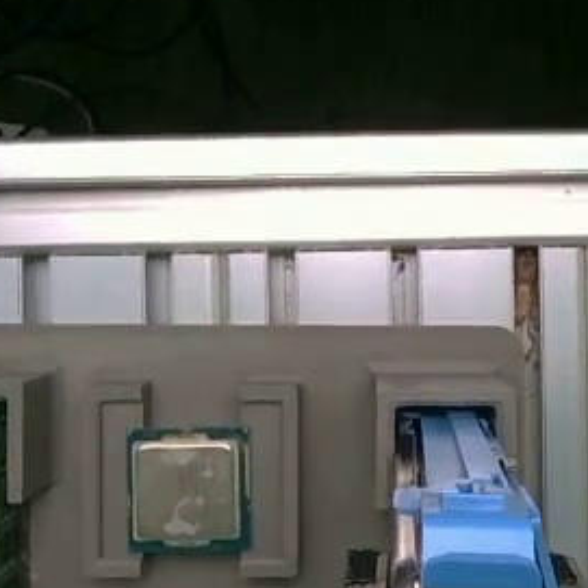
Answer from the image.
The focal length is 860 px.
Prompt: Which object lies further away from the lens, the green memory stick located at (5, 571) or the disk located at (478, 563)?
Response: green memory stick

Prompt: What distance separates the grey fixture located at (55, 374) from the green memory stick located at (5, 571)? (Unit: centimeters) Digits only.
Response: 5.9

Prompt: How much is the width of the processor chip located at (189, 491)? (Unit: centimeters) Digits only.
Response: 3.6

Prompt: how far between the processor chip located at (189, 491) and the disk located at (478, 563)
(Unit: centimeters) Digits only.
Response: 15.0

